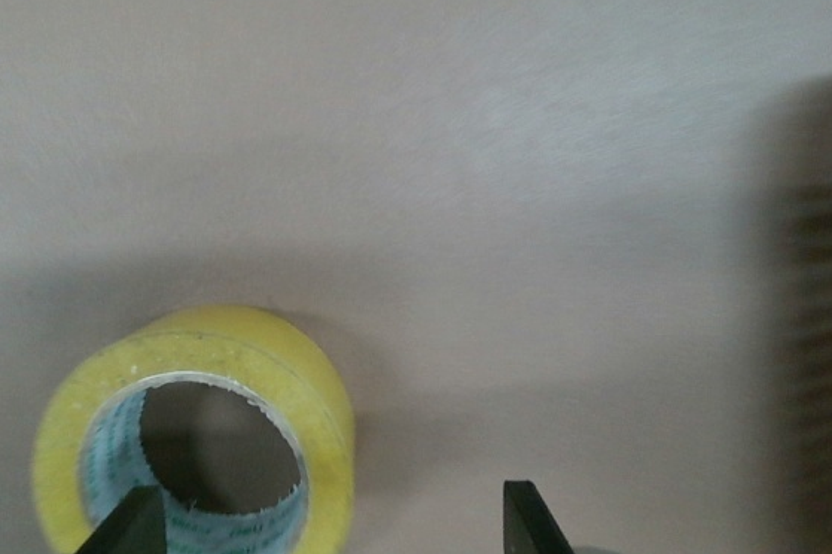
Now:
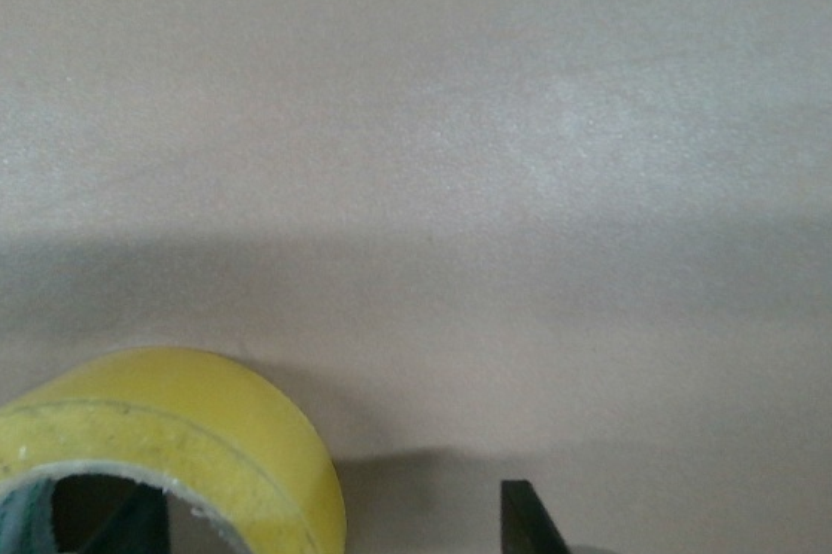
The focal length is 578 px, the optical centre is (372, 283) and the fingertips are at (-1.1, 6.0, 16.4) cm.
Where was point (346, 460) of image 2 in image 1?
[351, 377]
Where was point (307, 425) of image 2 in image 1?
[321, 352]
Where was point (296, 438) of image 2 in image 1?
[313, 355]
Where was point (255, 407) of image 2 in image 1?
[283, 336]
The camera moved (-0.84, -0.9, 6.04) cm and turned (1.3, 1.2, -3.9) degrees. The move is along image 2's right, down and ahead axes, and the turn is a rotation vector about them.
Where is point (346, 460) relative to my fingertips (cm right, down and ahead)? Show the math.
Match in image 1: (351, 377)
Lens distortion: small
Without the rotation = (351, 377) rotated by (-1.3, -1.2, 3.9) degrees = (332, 389)
Shift in y = 389 - 460 = -71 px
Pixels from centre = 389 - 283 = 106 px
Depth = (focal length × move down - pixels from centre × move ahead) / shift = (578 × (-0.9) - 106 × 6.04) / (-71) = (-520.2 - 640.24) / (-71) = -1160.44 / (-71) = 16.3 cm
Right of the camera = (x - centre x) × depth / focal length = (346 - 372) × 16.3 / 578 = -0.7 cm
Down from the camera = (y - centre y) × depth / focal length = (460 - 283) × 16.3 / 578 = 5.0 cm
From the fingertips = (right, down, depth) - fingertips = (-0.7, 5.0, 16.3) - (-1.1, 6.0, 16.4) = (0.4, -1.0, -0.1) cm
Would closing now pinch that exact spot? yes
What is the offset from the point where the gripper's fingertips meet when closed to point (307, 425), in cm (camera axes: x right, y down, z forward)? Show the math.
Match in image 1: (321, 352)
Lens distortion: small
Without the rotation = (321, 352) rotated by (-1.3, -1.2, 3.9) degrees = (304, 361)
Shift in y = 361 - 425 = -64 px
Pixels from centre = 361 - 283 = 78 px
Depth = (focal length × move down - pixels from centre × move ahead) / shift = (578 × (-0.9) - 78 × 6.04) / (-64) = (-520.2 - 471.12) / (-64) = -991.32 / (-64) = 15.5 cm
Right of the camera = (x - centre x) × depth / focal length = (307 - 372) × 15.5 / 578 = -1.7 cm
Down from the camera = (y - centre y) × depth / focal length = (425 - 283) × 15.5 / 578 = 3.8 cm
From the fingertips = (right, down, depth) - fingertips = (-1.7, 3.8, 15.5) - (-1.1, 6.0, 16.4) = (-0.6, -2.2, -0.9) cm
Would closing now pinch that exact spot? no
